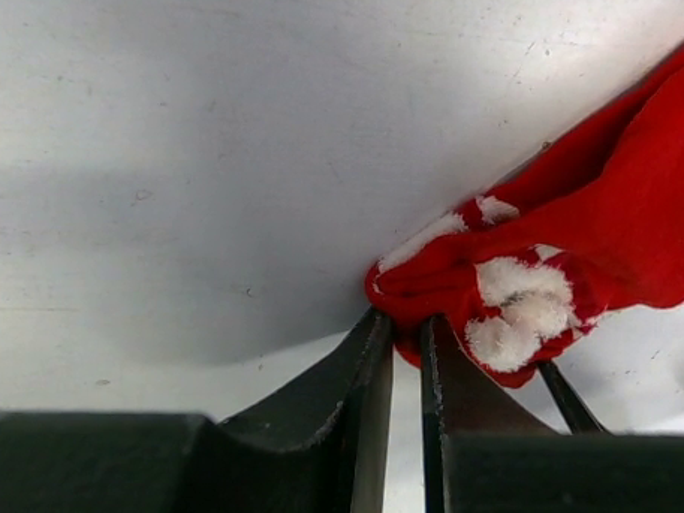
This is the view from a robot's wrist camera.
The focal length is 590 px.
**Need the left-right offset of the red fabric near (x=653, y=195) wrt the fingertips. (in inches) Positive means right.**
2.5

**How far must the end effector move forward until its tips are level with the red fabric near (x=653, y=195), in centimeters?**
2.6

